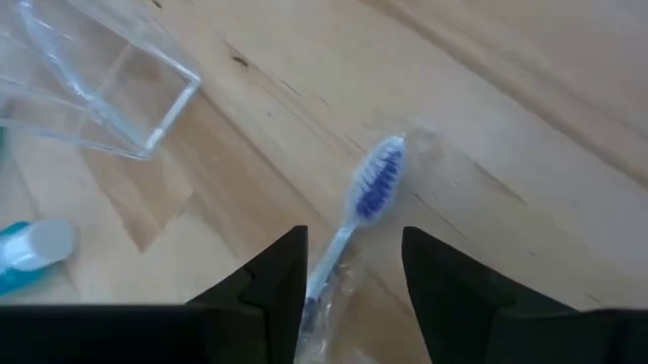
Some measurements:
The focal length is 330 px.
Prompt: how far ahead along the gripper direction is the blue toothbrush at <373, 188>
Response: 1.5 centimeters

